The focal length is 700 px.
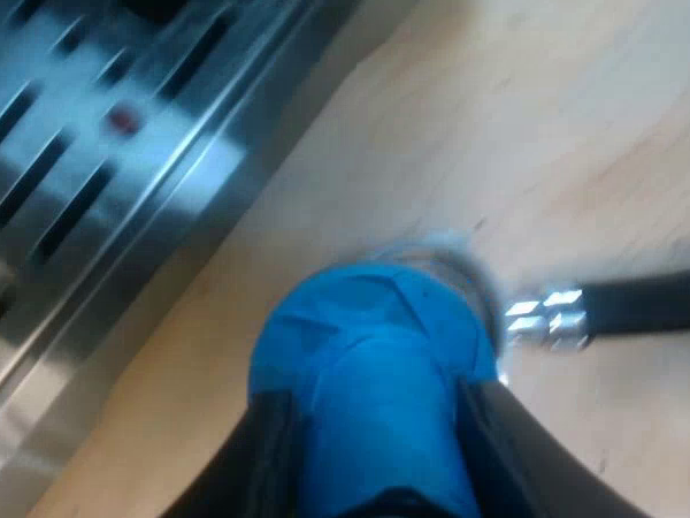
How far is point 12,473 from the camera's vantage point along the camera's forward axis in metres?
0.207

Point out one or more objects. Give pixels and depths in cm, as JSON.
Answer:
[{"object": "blue tamper", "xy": [367, 357], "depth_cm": 11.9}, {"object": "pale wooden worktop", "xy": [522, 127], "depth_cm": 27.7}, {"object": "steel espresso machine", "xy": [85, 138], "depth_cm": 20.8}]

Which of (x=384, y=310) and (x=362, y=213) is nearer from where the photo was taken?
(x=384, y=310)

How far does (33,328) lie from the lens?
20.1 cm

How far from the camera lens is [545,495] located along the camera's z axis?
0.080 meters

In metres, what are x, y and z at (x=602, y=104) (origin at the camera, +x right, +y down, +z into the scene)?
(0.102, -0.061, 0.281)

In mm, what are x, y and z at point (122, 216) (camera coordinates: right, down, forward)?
(-66, -12, 207)

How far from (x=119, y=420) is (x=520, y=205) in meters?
0.172

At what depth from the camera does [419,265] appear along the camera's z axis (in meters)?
0.269

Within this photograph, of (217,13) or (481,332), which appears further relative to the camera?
(217,13)

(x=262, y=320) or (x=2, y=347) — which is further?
(x=262, y=320)

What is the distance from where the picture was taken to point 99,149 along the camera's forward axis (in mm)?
208

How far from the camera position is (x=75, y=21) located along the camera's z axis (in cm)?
21.1

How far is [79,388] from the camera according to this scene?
0.696ft

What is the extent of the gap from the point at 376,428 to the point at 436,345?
0.119 feet

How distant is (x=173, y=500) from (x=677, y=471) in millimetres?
247

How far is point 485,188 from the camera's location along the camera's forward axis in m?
0.274

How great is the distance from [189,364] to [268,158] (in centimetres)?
8.3
